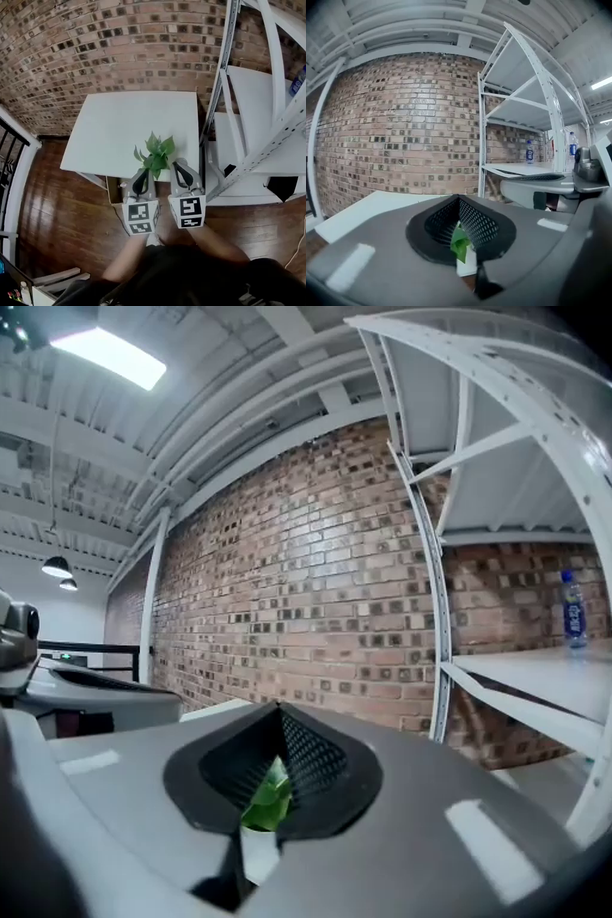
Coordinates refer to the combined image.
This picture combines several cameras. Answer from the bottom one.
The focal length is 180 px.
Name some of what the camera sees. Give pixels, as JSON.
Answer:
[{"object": "leaf", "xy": [266, 799]}]

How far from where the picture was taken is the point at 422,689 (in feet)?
1.820

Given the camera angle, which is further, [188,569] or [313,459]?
[188,569]

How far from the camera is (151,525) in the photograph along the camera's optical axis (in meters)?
1.750

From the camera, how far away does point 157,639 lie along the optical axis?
1434mm

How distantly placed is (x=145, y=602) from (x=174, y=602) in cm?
51.0

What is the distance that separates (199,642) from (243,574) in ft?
1.901

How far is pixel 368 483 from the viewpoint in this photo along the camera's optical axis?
0.730 m

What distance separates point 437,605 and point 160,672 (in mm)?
2045

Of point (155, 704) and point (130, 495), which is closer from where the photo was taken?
point (155, 704)

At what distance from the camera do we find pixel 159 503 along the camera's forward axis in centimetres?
163.3

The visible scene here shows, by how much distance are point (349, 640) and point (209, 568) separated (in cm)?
104.9

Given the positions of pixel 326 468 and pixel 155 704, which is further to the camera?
pixel 326 468

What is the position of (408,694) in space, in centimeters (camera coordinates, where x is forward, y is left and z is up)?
(57.3, -36.4, -28.3)

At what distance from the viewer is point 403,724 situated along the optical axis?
55.7cm

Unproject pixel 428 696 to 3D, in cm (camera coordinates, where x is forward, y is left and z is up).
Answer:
(54.1, -42.8, -28.5)

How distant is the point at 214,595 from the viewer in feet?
3.546

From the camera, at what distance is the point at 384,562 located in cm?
67.1
